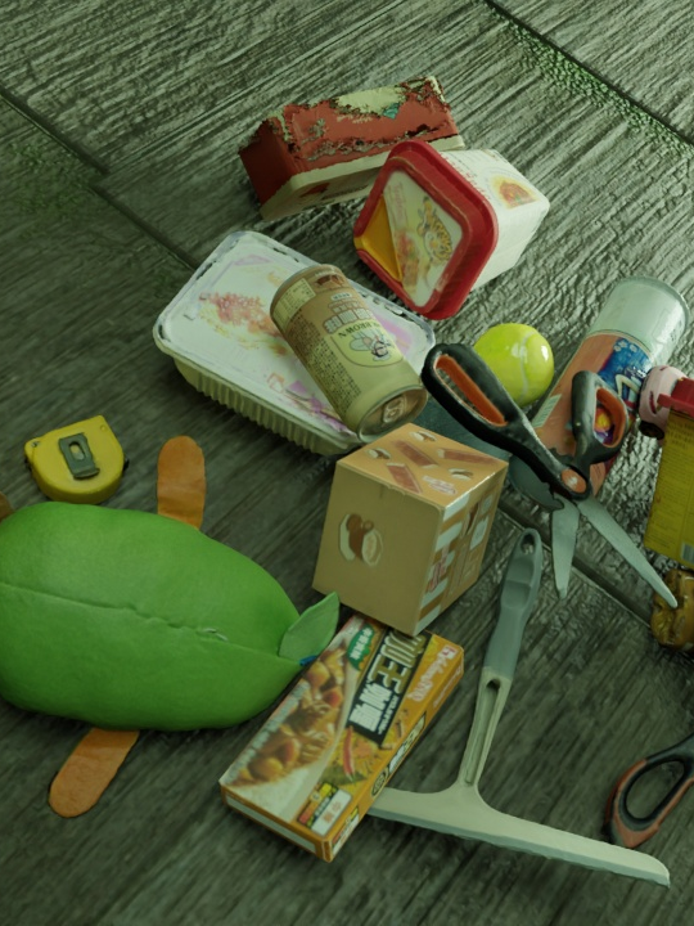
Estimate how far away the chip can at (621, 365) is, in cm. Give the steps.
Edges: (665, 284), (559, 454)
True size parallel to the image plane ≈ 15.4 cm
Size in the image = √((665 - 559)² + (454 - 284)²) = 200 px
Focal length ≈ 1180 px
Depth = focal length × true size / size in the image = 1180 × 15.4 / 200 = 90.9 cm
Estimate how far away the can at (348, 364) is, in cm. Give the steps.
Edges: (293, 274), (402, 425)
True size parallel to the image plane ≈ 12.4 cm
Size in the image = √((402 - 293)² + (425 - 274)²) = 186 px
Depth = focal length × true size / size in the image = 1180 × 12.4 / 186 = 78.7 cm
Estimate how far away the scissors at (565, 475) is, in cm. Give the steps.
Edges: (434, 347), (675, 605)
True size parallel to the image plane ≈ 22.8 cm
Size in the image = √((675 - 434)² + (605 - 347)²) = 353 px
Depth = focal length × true size / size in the image = 1180 × 22.8 / 353 = 76.2 cm
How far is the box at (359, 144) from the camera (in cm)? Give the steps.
Edges: (246, 173), (450, 114)
True size parallel to the image plane ≈ 17.3 cm
Size in the image = √((450 - 246)² + (173 - 114)²) = 212 px
Depth = focal length × true size / size in the image = 1180 × 17.3 / 212 = 96.3 cm
